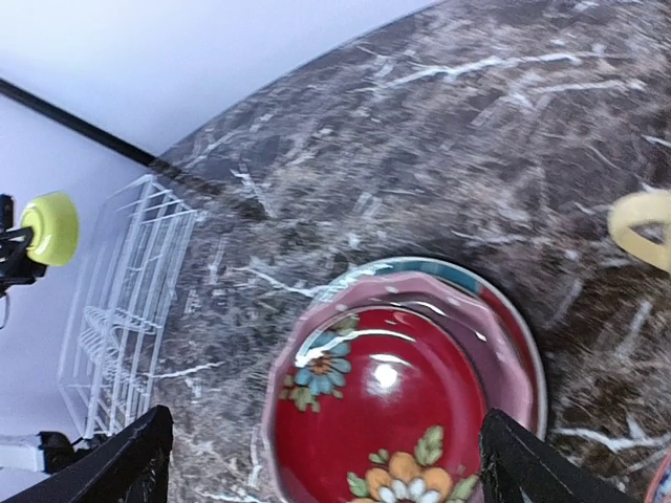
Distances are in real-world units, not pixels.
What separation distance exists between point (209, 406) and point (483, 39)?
534mm

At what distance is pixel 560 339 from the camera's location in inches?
7.87

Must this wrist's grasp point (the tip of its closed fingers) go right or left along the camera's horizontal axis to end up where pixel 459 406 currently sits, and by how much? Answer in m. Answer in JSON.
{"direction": "right", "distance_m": 0.072}

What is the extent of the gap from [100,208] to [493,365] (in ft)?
3.129

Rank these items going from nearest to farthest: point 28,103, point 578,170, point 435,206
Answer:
point 578,170 < point 435,206 < point 28,103

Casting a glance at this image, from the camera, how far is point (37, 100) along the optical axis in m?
0.648

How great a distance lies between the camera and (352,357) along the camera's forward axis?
0.778 feet

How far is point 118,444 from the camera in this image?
67mm

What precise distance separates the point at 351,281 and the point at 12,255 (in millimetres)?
475

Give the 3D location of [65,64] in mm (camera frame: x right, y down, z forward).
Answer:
(-556, -401, 555)

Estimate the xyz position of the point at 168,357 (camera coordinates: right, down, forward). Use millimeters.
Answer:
(-242, 163, 502)

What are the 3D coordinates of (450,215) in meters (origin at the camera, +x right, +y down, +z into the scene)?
(0.104, -0.031, 0.286)

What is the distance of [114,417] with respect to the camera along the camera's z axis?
0.583m

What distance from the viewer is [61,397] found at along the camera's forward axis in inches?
26.21

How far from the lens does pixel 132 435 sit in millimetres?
73

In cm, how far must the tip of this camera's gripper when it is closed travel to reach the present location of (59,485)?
7.1

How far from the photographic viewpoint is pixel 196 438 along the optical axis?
1.317ft

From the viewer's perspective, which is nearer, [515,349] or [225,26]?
[515,349]

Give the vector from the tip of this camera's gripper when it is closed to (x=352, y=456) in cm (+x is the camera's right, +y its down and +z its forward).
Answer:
(1.7, 8.1, 11.4)

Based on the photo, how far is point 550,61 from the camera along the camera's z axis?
0.844ft

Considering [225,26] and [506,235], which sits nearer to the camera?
[506,235]

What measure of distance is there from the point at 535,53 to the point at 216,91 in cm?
58.1

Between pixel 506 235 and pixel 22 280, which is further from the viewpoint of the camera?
pixel 22 280

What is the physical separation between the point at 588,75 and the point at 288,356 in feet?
1.150

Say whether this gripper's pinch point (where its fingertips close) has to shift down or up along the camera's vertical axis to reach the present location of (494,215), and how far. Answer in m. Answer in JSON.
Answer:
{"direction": "up", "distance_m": 0.081}

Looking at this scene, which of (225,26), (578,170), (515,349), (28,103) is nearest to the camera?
(515,349)

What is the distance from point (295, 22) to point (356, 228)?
1.209 feet
